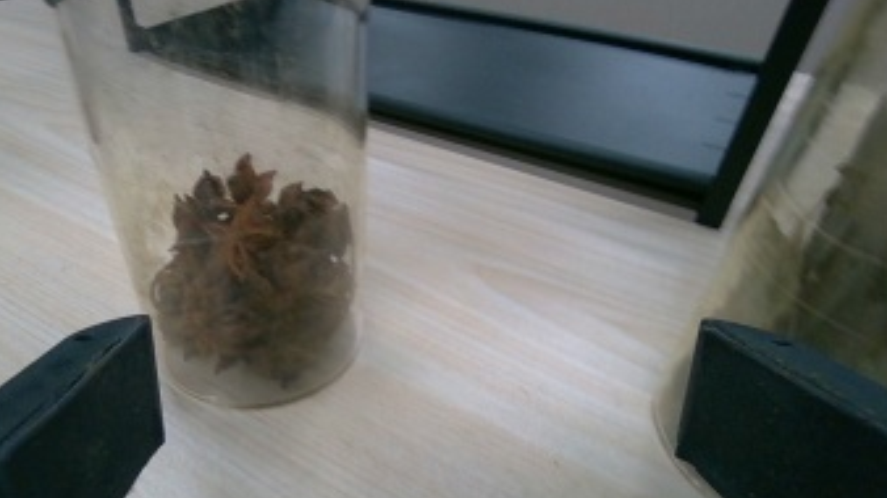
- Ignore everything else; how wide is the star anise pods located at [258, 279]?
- around 5.0 centimetres
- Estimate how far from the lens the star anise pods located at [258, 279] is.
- around 13.6 centimetres
